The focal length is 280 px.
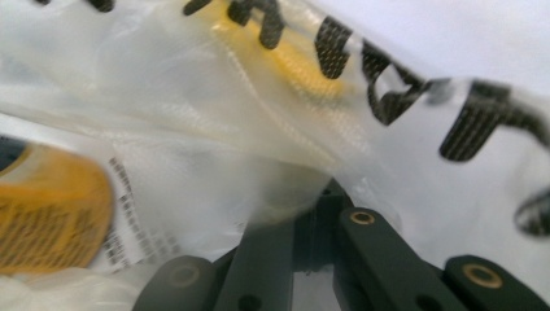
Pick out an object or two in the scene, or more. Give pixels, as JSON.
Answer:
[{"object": "film", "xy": [195, 130]}]

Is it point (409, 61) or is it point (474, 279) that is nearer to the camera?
point (474, 279)

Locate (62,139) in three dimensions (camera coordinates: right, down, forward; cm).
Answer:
(-9.3, -0.7, 12.3)

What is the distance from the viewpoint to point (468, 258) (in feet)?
0.196

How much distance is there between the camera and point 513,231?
0.317 ft

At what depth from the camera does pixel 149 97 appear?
0.121m

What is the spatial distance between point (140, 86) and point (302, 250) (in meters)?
0.097

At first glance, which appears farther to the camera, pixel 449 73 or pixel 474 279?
pixel 449 73

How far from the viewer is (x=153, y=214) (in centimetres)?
10.4

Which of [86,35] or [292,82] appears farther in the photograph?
[86,35]

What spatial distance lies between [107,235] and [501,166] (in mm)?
160

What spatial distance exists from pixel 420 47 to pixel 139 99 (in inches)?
4.73

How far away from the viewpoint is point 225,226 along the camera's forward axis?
10.6 centimetres

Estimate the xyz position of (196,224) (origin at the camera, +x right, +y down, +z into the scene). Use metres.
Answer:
(-0.030, 0.026, 0.107)

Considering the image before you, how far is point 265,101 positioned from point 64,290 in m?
0.116

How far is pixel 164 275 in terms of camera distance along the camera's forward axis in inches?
2.19

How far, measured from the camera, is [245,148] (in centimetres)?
11.1

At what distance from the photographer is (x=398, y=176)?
100 mm
